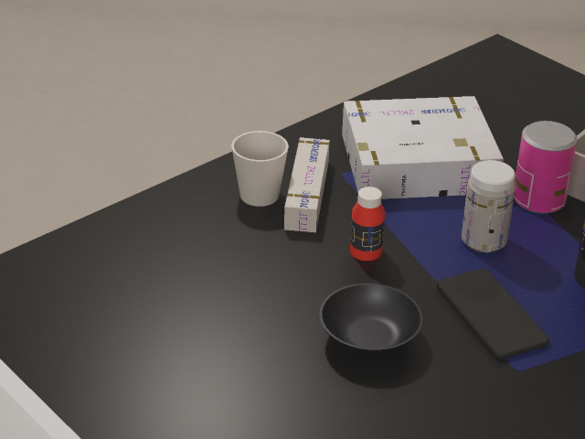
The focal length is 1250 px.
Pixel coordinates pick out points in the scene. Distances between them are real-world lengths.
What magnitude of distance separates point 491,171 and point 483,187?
0.090 feet

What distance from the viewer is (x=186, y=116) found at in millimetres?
3565

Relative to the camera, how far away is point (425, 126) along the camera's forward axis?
180.1cm

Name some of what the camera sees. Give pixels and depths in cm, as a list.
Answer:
- box (417, 144): 176.1 cm
- can (545, 166): 168.5 cm

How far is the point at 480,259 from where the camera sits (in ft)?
5.401

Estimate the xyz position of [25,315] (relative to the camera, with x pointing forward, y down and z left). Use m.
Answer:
(1.533, 0.118, 0.328)

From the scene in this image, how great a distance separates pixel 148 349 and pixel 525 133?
59.4 cm

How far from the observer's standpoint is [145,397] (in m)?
1.423

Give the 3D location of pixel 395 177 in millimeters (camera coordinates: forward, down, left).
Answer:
(1734, -58, -143)

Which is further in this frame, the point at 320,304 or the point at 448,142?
the point at 448,142

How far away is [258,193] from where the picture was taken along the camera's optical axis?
5.633ft

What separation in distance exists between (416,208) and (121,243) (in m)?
0.410

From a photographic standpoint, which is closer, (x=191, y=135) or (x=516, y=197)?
(x=516, y=197)

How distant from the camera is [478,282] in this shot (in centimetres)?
159.3

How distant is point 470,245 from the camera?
1655 mm

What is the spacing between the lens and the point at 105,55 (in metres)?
3.849

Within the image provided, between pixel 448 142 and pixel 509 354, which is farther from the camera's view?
pixel 448 142

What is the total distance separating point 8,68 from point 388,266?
241.1cm
